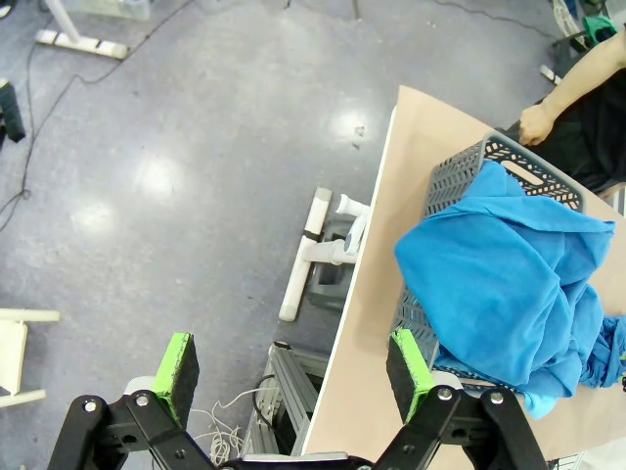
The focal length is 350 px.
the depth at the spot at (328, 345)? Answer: Approximately 52.4 in.
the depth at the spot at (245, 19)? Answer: Approximately 51.0 in.
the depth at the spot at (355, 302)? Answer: Approximately 17.9 in.
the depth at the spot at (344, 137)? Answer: Approximately 54.0 in.
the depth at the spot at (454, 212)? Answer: Approximately 12.9 in.
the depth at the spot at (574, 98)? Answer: Approximately 24.4 in.
